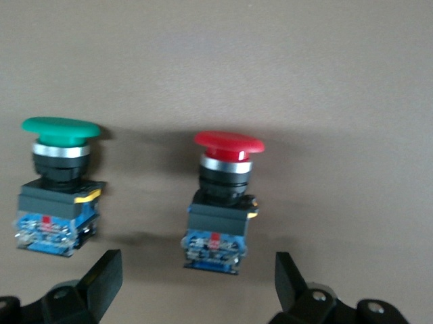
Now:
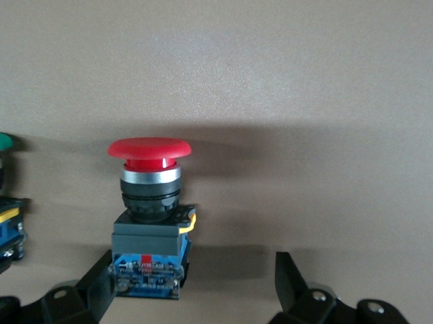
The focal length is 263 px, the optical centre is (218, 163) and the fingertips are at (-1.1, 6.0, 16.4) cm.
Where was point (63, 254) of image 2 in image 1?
[132, 232]
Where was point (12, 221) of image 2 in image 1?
[93, 200]
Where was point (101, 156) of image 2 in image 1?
[174, 146]
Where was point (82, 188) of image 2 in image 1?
[154, 174]
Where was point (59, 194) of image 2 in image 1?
[133, 178]
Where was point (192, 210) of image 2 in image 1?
[253, 199]
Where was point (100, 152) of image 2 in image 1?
[173, 143]
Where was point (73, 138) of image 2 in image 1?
[150, 130]
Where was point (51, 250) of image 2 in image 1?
[122, 228]
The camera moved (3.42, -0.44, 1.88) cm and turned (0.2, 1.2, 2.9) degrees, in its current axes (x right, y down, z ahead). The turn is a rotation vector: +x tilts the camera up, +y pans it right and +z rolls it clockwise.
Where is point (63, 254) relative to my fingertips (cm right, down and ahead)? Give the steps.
Match in image 1: (132, 232)
Lens distortion: small
With the camera's turn undone = (132, 232) rotated by (-0.2, -1.2, -2.9) degrees = (129, 238)
Shift in x = 129 - 63 = 66 px
Pixels from centre = 129 - 218 = -89 px
Depth = (focal length × move right - pixels from centre × move ahead) / shift = (263 × 3.42 - (-89) × 1.88) / 66 = (899.46 - (-167.32)) / 66 = 1066.78 / 66 = 16.2 cm
Right of the camera = (x - centre x) × depth / focal length = (63 - 218) × 16.2 / 263 = -9.5 cm
Down from the camera = (y - centre y) × depth / focal length = (254 - 163) × 16.2 / 263 = 5.6 cm
Offset = (right, down, depth) - fingertips = (-9.5, 5.6, 16.2) - (-1.1, 6.0, 16.4) = (-8.4, -0.4, -0.2) cm
Between the fingers? no
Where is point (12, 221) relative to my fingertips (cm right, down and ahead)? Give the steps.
Match in image 1: (93, 200)
Lens distortion: small
With the camera's turn undone = (93, 200) rotated by (-0.2, -1.2, -2.9) degrees = (88, 208)
Shift in x = 88 - 12 = 76 px
Pixels from centre = 88 - 218 = -130 px
Depth = (focal length × move right - pixels from centre × move ahead) / shift = (263 × 3.42 - (-130) × 1.88) / 76 = (899.46 - (-244.4)) / 76 = 1143.86 / 76 = 15.1 cm
Right of the camera ≈ -12.0 cm
Down from the camera ≈ 3.4 cm
Offset = (right, down, depth) - fingertips = (-12.0, 3.4, 15.1) - (-1.1, 6.0, 16.4) = (-10.9, -2.6, -1.3) cm
Between the fingers? no
